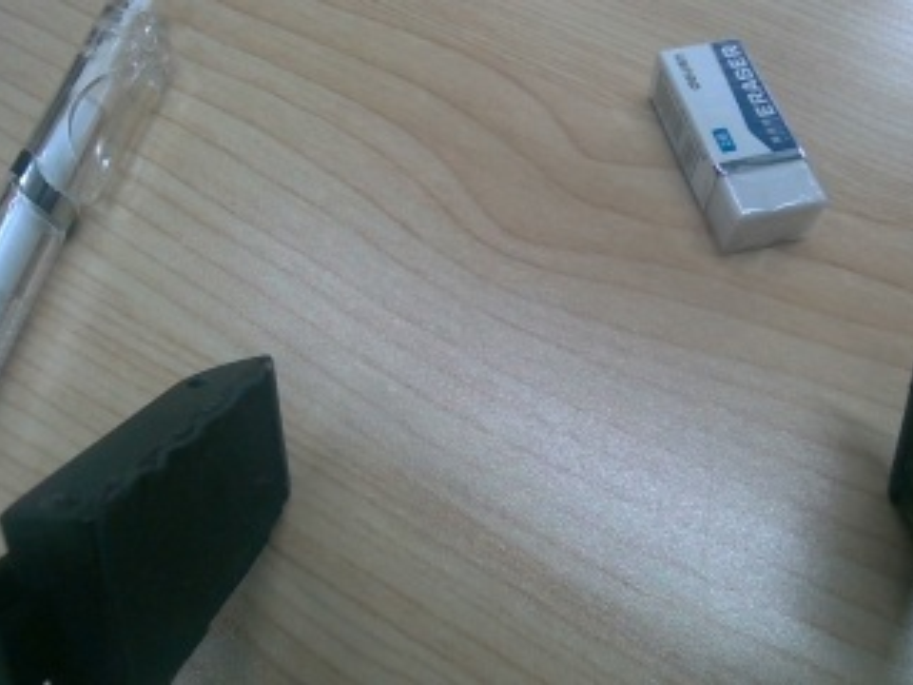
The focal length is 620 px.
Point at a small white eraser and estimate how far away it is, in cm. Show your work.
Pixel: (740, 144)
Opposite edges: (682, 167), (782, 120)
Size in the image = sqrt((782 - 682)**2 + (167 - 120)**2) = 110 px
Physical size ~ 2.0 cm
Depth = focal length * physical size / size in the image = 620 * 2.0 / 110 = 11.3 cm
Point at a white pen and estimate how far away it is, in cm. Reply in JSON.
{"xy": [29, 241], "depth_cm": 10.9}
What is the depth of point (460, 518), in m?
0.095
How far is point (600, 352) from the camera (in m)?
0.107
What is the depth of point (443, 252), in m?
0.116
